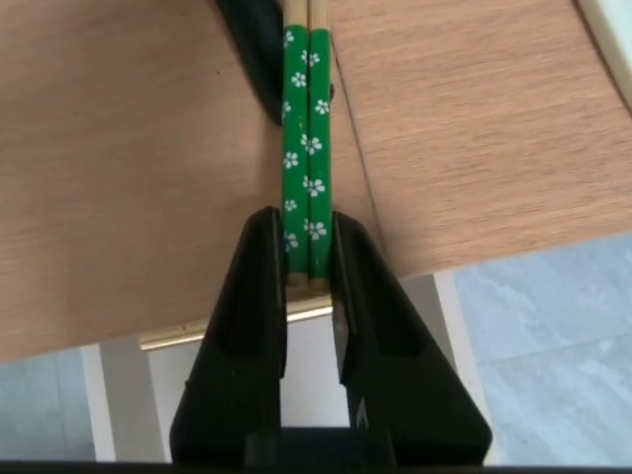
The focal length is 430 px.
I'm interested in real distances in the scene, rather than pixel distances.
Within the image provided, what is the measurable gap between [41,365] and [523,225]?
38.03 inches

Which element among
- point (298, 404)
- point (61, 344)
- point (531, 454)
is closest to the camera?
point (61, 344)

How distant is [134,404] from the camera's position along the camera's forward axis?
1.403 feet

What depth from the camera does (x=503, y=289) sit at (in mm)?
948

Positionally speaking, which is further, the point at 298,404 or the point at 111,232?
the point at 298,404

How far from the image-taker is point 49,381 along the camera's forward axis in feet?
2.749

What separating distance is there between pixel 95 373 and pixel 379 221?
334 mm

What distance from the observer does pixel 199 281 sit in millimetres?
145

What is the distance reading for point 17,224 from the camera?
0.139 meters

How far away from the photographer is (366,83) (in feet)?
0.536

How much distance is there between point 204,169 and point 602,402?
106.1 centimetres

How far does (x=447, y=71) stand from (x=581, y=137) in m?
0.054

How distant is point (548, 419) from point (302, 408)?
0.650 m

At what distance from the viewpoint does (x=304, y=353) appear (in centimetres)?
52.7

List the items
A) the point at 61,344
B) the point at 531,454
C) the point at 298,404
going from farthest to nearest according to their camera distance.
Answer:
the point at 531,454
the point at 298,404
the point at 61,344

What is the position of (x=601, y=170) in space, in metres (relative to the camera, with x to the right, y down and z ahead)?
(0.102, -0.024, 0.167)

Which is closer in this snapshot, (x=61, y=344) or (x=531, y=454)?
(x=61, y=344)

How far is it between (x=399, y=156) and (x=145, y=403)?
0.424m

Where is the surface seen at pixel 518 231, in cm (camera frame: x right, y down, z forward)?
(7.2, -0.2, 16.3)

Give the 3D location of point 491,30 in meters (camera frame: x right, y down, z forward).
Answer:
(0.065, -0.077, 0.169)

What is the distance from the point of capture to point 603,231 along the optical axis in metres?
0.164

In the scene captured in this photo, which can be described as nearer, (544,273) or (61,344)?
(61,344)

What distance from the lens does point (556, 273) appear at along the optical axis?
96.4 centimetres
